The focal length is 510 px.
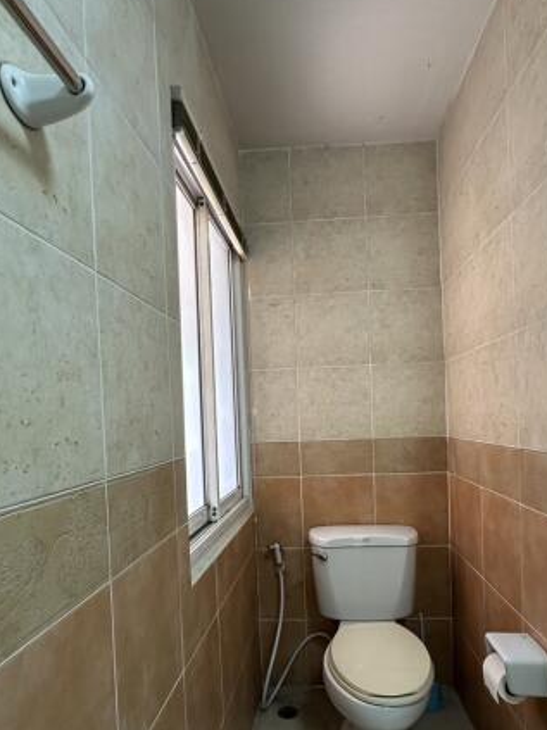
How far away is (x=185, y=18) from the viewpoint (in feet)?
4.83

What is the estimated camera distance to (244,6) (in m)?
1.58

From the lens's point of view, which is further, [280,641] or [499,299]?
[280,641]

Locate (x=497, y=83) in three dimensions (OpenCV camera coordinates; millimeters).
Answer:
(659, -807, 1565)

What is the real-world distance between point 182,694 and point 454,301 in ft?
5.42

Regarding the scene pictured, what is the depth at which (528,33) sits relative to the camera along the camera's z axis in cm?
136

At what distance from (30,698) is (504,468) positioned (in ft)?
4.48

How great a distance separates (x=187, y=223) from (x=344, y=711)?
1.59 m

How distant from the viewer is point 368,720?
134cm

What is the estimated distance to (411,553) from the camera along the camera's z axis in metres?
1.91

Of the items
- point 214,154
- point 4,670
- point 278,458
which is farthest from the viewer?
point 278,458

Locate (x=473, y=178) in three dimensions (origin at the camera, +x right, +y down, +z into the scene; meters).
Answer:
(0.68, -0.62, 1.78)

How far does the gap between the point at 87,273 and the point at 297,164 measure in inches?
67.7

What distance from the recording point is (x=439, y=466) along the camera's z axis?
6.94 ft

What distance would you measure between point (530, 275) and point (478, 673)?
4.60 ft

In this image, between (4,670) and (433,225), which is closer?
(4,670)

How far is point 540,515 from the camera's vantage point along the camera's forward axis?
1.24m

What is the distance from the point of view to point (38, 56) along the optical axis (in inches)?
27.4

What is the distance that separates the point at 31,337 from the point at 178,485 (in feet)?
1.87

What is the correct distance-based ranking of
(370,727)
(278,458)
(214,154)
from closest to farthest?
(370,727)
(214,154)
(278,458)

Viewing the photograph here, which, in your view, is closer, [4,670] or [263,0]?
[4,670]

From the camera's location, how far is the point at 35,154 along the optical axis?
668 millimetres

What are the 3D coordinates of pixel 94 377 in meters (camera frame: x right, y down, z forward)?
(-0.26, 0.02, 0.76)
